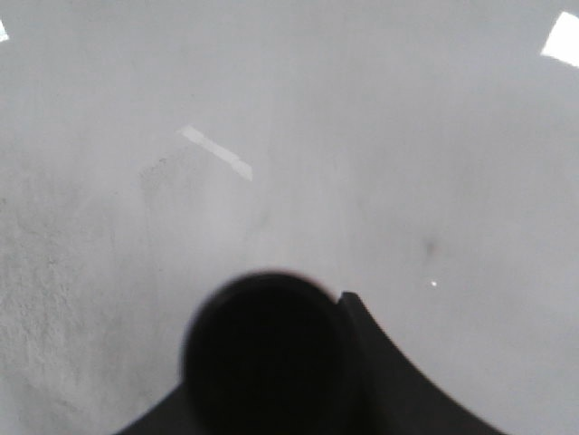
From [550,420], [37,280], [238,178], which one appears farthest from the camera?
[37,280]

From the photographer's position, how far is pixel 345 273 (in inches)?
6.41

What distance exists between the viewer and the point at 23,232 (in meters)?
0.225

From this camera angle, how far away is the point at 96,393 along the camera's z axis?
201mm

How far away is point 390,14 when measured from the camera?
162 mm

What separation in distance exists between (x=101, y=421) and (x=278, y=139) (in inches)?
5.79

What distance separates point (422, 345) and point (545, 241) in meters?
0.052

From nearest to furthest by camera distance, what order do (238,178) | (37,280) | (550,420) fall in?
(550,420) → (238,178) → (37,280)

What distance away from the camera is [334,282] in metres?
0.164

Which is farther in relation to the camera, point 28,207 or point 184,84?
point 28,207

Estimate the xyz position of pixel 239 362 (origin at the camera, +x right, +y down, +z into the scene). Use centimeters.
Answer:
(-1.1, 3.2, 9.2)

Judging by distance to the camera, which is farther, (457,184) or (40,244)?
(40,244)

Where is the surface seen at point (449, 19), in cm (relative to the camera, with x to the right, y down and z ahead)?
(5.4, -6.5, 15.5)

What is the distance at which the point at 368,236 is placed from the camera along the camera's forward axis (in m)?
0.161

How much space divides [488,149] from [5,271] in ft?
0.759

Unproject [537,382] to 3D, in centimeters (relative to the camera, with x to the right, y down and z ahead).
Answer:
(7.5, 5.4, 13.8)

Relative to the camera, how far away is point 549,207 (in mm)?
140

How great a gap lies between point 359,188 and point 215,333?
0.266 feet

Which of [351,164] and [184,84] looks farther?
[184,84]

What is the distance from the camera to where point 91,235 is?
20.8 centimetres

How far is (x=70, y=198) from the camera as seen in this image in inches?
8.45

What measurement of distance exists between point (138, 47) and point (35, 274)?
0.121 meters
